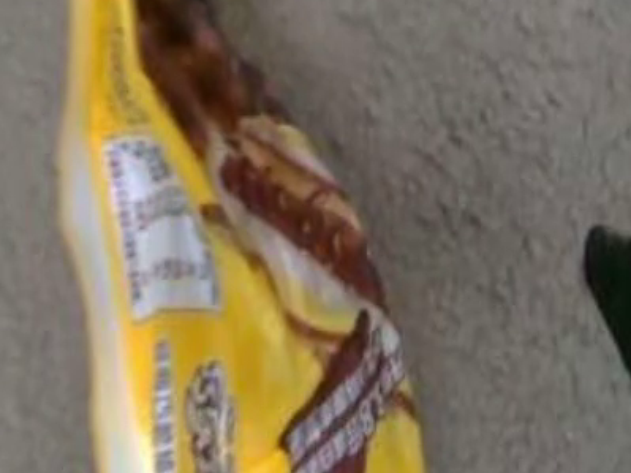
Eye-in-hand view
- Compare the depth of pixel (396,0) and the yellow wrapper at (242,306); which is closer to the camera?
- The yellow wrapper at (242,306)
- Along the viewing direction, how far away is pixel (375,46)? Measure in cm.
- 19.7 cm
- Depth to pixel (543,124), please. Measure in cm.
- 19.7 cm
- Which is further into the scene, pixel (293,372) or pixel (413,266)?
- Pixel (413,266)
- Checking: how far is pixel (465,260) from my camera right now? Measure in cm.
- 19.3 cm
